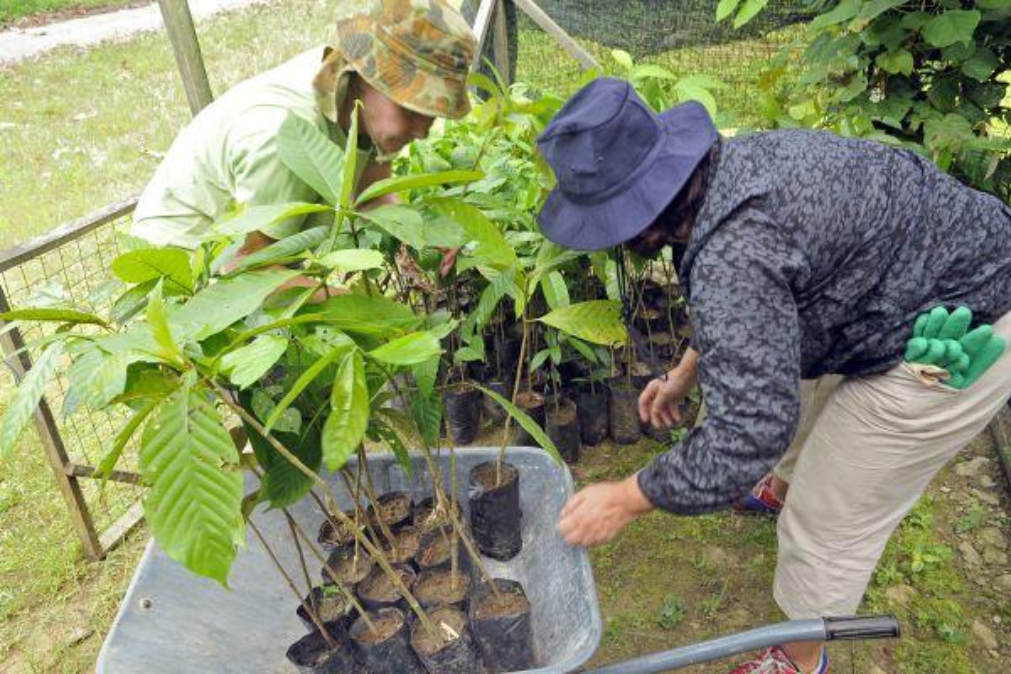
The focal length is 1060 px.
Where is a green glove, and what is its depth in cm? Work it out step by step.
Location: (954, 346)
Edge pixels: (914, 331), (996, 359)
Size in pixels = sqrt((996 - 914)^2 + (359 - 331)^2) = 87 px
True size: about 14.3 cm
Depth = focal length * true size / size in pixels = 1060 * 14.3 / 87 = 174.2 cm
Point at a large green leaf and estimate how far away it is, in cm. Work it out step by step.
Location: (192, 484)
Edge pixels: (177, 391), (209, 577)
Size in pixels = sqrt((209 - 177)^2 + (577 - 391)^2) = 189 px
True size: about 22.6 cm
Depth = focal length * true size / size in pixels = 1060 * 22.6 / 189 = 126.8 cm
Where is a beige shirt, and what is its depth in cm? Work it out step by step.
Location: (235, 157)
Edge pixels: (142, 238), (322, 59)
Size in pixels = sqrt((322 - 142)^2 + (238 - 59)^2) = 254 px
True size: about 48.7 cm
Depth = focal length * true size / size in pixels = 1060 * 48.7 / 254 = 203.2 cm
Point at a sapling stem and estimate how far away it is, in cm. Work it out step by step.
Location: (332, 508)
Edge pixels: (216, 385), (437, 634)
Size in pixels = sqrt((437 - 216)^2 + (634 - 385)^2) = 333 px
True size: about 52.1 cm
Depth = focal length * true size / size in pixels = 1060 * 52.1 / 333 = 165.8 cm
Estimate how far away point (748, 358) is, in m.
1.504
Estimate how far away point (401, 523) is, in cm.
196.9
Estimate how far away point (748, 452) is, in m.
1.537
